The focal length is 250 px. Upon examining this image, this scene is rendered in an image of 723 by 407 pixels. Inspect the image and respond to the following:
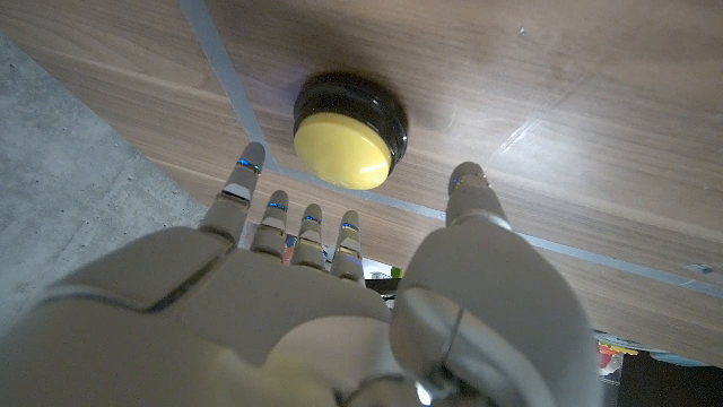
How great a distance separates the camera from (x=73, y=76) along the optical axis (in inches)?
9.85

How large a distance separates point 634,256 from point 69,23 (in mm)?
506

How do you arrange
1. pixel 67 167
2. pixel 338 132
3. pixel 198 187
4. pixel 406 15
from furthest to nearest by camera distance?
pixel 198 187 → pixel 67 167 → pixel 338 132 → pixel 406 15

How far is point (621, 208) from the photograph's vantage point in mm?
186

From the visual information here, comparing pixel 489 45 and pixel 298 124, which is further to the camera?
pixel 298 124

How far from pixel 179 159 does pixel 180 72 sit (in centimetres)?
19.3

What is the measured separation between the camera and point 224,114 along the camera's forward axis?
231mm

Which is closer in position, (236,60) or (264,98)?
(236,60)

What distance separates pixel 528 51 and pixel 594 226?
0.571 ft

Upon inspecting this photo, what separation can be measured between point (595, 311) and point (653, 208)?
301 mm

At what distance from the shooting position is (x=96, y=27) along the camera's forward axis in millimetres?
185

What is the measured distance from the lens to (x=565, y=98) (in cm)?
13.2

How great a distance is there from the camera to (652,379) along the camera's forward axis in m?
0.67

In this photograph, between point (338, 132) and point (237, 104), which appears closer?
point (338, 132)

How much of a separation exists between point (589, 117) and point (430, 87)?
8.5 centimetres

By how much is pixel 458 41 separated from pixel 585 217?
181 mm

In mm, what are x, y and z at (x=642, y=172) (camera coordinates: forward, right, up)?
(155, 177, 21)

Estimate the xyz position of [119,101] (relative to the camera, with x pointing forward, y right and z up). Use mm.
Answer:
(265, -252, 106)

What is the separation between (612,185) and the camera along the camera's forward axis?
170 mm

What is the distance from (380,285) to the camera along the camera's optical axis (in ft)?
2.06

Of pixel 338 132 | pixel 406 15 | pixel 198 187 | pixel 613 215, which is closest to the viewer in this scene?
pixel 406 15

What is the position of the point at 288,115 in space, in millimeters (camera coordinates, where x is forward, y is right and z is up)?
(205, -56, 71)

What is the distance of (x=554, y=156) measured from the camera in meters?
0.17
